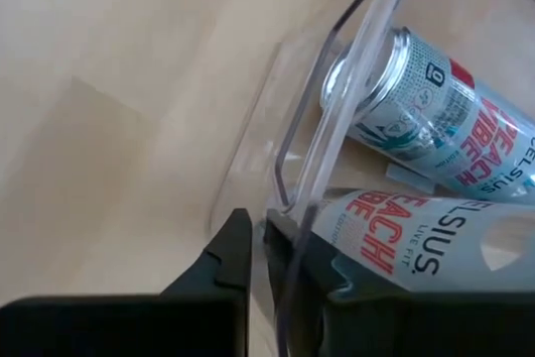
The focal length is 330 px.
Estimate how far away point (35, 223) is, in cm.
15.1
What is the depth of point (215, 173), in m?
0.175
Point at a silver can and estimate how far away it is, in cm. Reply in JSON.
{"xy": [435, 120], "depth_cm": 16.0}
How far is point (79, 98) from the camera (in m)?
0.154
